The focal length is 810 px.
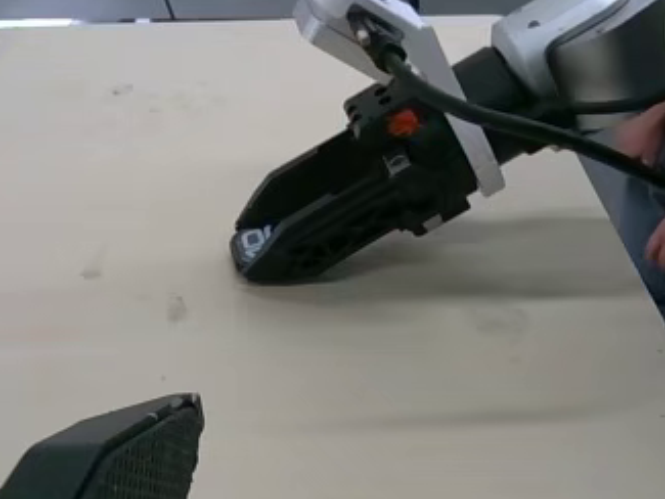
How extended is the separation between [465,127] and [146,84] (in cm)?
29.0

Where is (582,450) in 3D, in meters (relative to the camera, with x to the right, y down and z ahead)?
(0.083, 0.067, 0.259)

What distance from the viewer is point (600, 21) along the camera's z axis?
311 mm

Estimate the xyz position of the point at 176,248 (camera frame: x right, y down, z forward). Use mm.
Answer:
(-71, 0, 380)

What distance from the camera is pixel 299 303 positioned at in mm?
339

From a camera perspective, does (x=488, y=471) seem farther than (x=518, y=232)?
No

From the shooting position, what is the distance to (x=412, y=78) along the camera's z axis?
29.2cm

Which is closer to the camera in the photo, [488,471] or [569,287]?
[488,471]

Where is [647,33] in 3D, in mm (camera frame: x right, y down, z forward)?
(118, -81, 303)

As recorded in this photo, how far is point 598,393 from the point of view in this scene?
28.3 cm

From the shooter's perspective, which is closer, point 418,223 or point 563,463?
point 563,463

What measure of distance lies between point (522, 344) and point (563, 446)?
0.186 ft

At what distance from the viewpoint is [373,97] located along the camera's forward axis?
1.078 ft

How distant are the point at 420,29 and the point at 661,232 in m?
0.662

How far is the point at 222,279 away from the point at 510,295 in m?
0.125

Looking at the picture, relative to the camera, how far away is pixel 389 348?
0.311m

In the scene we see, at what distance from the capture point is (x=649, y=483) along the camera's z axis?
0.805 ft

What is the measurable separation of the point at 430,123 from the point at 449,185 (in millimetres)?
26

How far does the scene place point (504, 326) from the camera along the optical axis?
0.321m

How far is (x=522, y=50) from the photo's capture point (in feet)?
1.045

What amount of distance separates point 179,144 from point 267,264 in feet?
0.497
